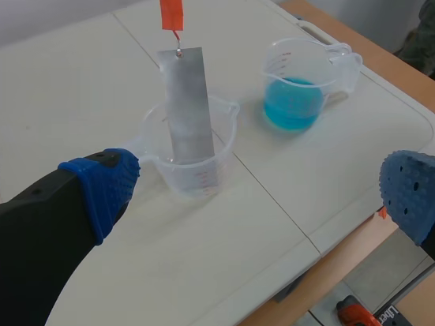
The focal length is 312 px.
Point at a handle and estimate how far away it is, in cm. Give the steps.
Pixel: (169, 11)
Endpoints: (161, 16), (183, 15)
Span in the image = sqrt((183 - 161)^2 + (16 - 15)^2) = 22 px
Real span ≈ 2.1 cm
Depth = focal length * real span / span in the image = 312 * 2.1 / 22 = 29.8 cm
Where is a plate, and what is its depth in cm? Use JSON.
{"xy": [186, 103], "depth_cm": 31.9}
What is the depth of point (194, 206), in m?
0.34
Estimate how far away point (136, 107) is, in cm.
43.0
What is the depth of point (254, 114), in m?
0.42
